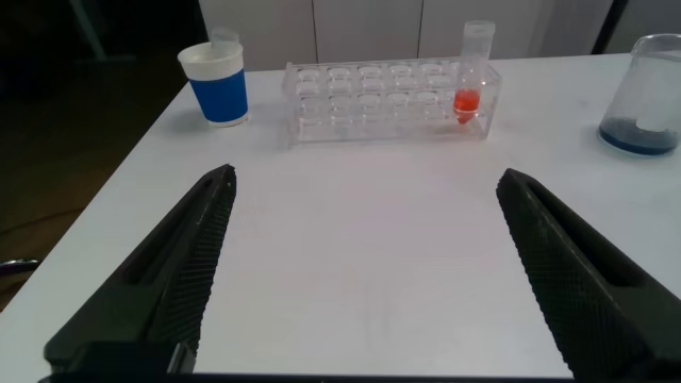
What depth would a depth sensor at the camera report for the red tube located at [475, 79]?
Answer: Around 376 mm
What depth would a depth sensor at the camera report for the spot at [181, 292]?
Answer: Around 78 mm
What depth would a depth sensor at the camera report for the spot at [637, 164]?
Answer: Around 356 mm
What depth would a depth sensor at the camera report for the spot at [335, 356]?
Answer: Around 225 mm
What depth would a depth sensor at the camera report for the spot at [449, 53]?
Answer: Around 1262 mm
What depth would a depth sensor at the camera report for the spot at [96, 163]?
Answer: Around 1803 mm
